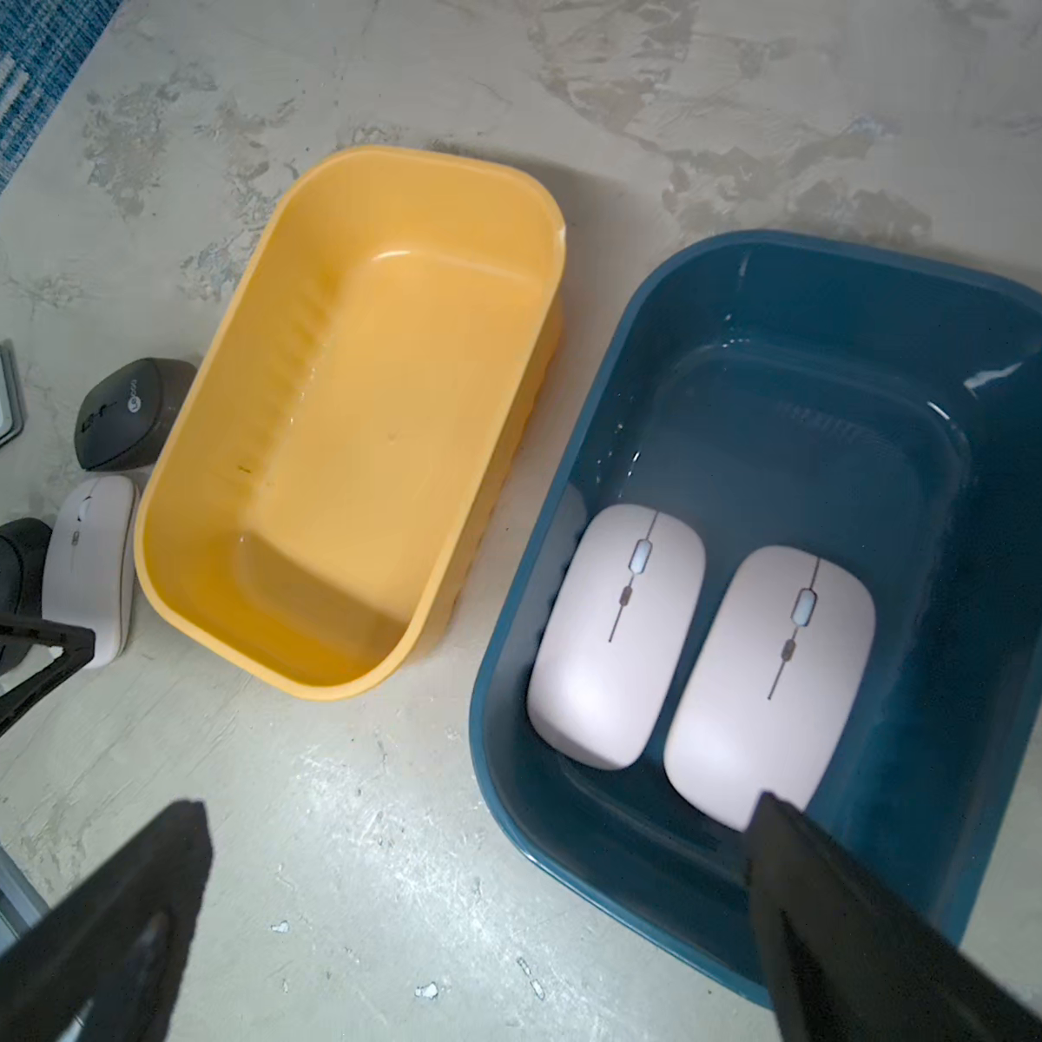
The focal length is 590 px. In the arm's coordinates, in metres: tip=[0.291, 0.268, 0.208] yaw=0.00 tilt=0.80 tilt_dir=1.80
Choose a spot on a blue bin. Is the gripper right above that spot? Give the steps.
Blue bin: pixel (823, 359)
Spot straight below the gripper: (570, 769)
Offset right in the image ≈ 0.127 m
Offset up in the image ≈ 0.172 m
Image right, in the arm's axes = (cos(yaw), sin(yaw)) = (cos(0.00), sin(0.00)) = (1.000, 0.000)
Image up, in the arm's axes = (-sin(yaw), cos(yaw)) = (0.000, 1.000)
Move = offset right × image right + offset up × image up = 0.127 × (1.000, 0.000) + 0.172 × (0.000, 1.000) = (0.127, 0.172) m
New position = tip + move = (0.291, 0.268) + (0.127, 0.172) = (0.418, 0.440) m
Length of the move = √(0.127² + 0.172²) = 0.214 m
Lined up (within 0.02 m)? 0.214 ≥ 0.02, so no
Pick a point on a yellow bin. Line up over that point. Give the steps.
Yellow bin: pixel (372, 405)
Spot straight below the gripper: (570, 769)
Offset right in the image ≈ -0.107 m
Offset up in the image ≈ 0.182 m
Image right, in the arm's axes = (cos(yaw), sin(yaw)) = (cos(0.00), sin(0.00)) = (1.000, 0.000)
Image up, in the arm's axes = (-sin(yaw), cos(yaw)) = (0.000, 1.000)
Move = offset right × image right + offset up × image up = -0.107 × (1.000, 0.000) + 0.182 × (0.000, 1.000) = (-0.107, 0.182) m
New position = tip + move = (0.291, 0.268) + (-0.107, 0.182) = (0.184, 0.450) m
Length of the move = √((-0.107)² + 0.182²) = 0.211 m
Lined up to begin with (within 0.02 m)? 0.211 ≥ 0.02, so no
